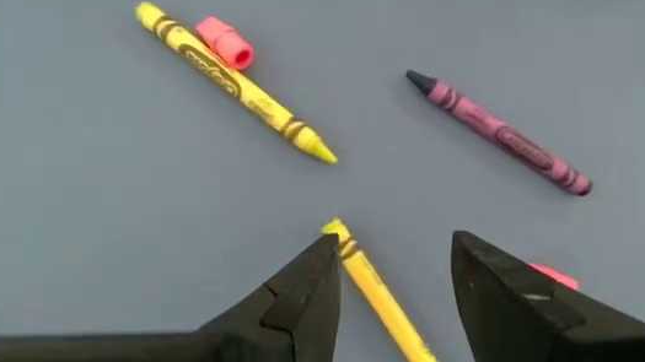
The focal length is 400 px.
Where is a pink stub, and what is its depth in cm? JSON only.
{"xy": [224, 41], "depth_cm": 15.3}
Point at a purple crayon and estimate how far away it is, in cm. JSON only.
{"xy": [499, 131], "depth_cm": 17.8}
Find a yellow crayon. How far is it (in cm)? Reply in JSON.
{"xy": [388, 313], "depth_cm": 15.1}
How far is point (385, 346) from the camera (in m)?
0.158
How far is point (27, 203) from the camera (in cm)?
14.3
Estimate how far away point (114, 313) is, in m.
0.142
